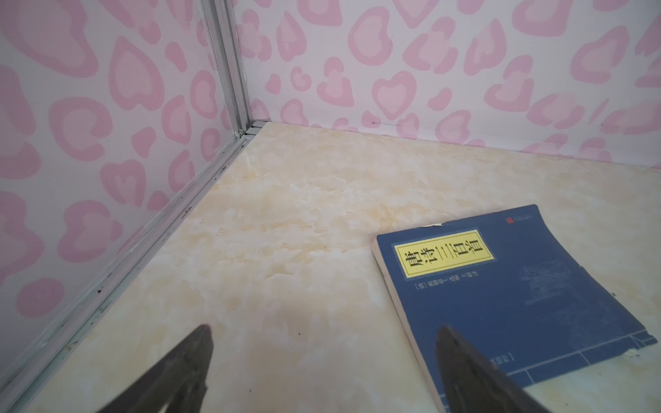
Which way must you shift to be aligned with the blue booklet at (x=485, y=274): left or right?
A) right
B) left
A
How much approach distance remains between the fingertips and the blue booklet?
A) 6.5 inches
B) 3.8 inches
C) 18.8 inches
D) 11.0 inches
B
